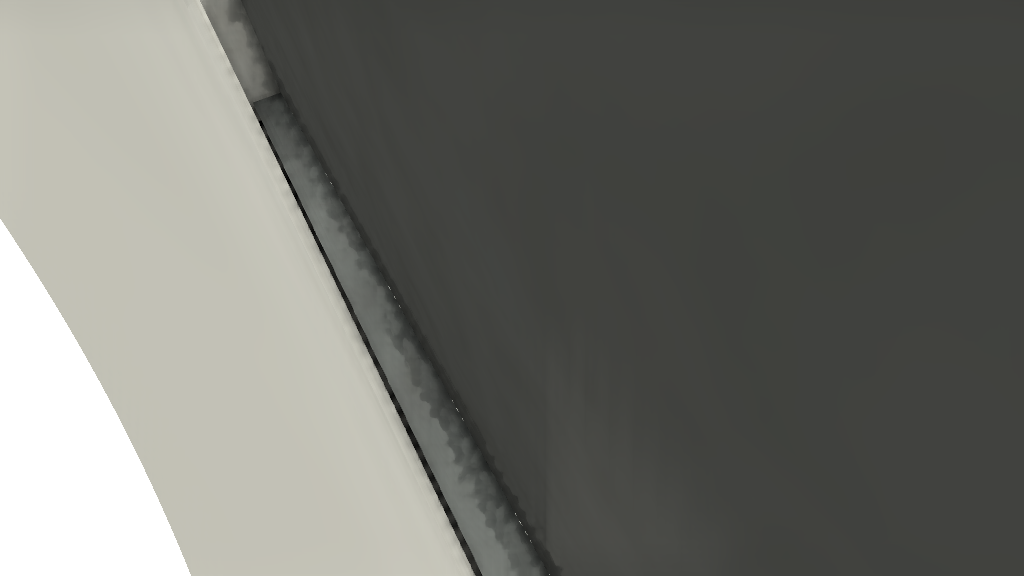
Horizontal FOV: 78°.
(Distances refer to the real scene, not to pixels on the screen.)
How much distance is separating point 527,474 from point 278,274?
4.565ft

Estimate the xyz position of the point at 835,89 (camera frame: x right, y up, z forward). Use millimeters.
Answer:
(121, 74, 235)

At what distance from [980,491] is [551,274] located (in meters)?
0.420

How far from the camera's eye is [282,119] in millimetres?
3731

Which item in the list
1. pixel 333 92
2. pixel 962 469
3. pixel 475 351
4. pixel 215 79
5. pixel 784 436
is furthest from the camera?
pixel 333 92

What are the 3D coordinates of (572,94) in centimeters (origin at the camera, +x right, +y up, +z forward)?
(4.1, 13.1, 42.6)

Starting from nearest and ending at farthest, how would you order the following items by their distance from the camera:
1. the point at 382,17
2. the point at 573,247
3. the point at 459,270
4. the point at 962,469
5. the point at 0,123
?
1. the point at 0,123
2. the point at 962,469
3. the point at 573,247
4. the point at 382,17
5. the point at 459,270

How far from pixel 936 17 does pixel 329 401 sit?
21.4 cm

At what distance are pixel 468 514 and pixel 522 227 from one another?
5.349ft

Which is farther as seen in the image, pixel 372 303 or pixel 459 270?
pixel 372 303

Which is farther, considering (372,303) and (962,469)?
(372,303)

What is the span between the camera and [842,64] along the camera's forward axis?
0.228 meters

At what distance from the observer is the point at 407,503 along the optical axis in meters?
0.133

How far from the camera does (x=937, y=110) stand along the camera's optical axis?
0.203 metres

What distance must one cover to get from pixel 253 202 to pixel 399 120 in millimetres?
928

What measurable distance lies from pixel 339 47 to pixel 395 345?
4.988 ft

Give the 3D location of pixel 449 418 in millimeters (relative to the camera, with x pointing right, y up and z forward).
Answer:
(-229, -478, 2304)

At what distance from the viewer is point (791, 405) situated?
351mm

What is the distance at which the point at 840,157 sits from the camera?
247mm

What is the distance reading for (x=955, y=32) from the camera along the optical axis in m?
0.188

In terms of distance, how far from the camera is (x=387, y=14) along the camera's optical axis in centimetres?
77.5

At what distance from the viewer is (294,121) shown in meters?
3.703

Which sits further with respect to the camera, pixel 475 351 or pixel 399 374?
pixel 399 374
